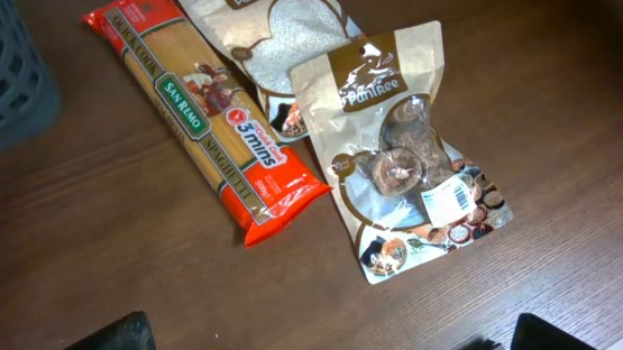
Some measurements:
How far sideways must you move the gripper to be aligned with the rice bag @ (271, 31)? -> 7.1 cm to the left
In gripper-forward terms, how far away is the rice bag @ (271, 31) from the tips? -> 36.7 cm
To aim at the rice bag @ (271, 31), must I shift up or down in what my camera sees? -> up
